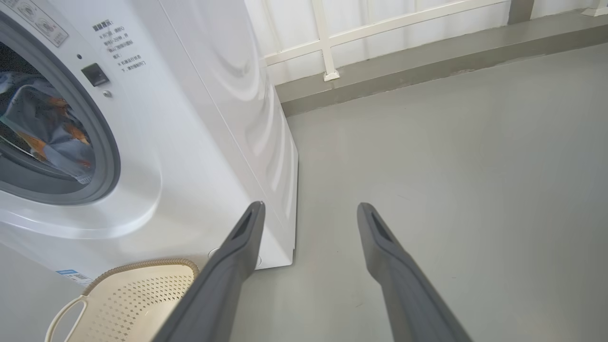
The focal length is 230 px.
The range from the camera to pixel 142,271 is 0.46 m.
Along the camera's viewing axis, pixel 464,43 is 0.96 m out.
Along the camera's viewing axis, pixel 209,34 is 0.32 m out.
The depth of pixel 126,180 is 0.35 m.
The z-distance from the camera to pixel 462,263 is 0.41 m.
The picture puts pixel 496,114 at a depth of 0.68 m.
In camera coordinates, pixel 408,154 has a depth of 0.66 m.
